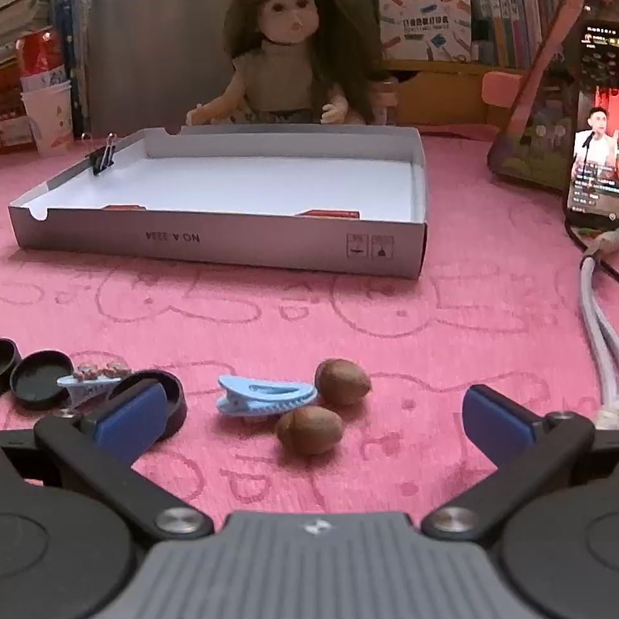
How far away from the viewer does the brown nut at x=312, y=429 sit (centimetres)? Number only.
Answer: 16
How far does the camera sit from the small clip at x=248, y=398 (centimetres)? Number only.
Answer: 17
What is the distance between the camera and the doll at x=301, y=48 (centimetres)? Number only.
Answer: 48
Is the brown nut at x=312, y=429 small enough across to fit a 1 cm opening? (Y/N)
Answer: N
Measure how far the doll at x=301, y=48 and the brown nut at x=312, y=429 are from each other. (in centimetres) Number only.
Answer: 44
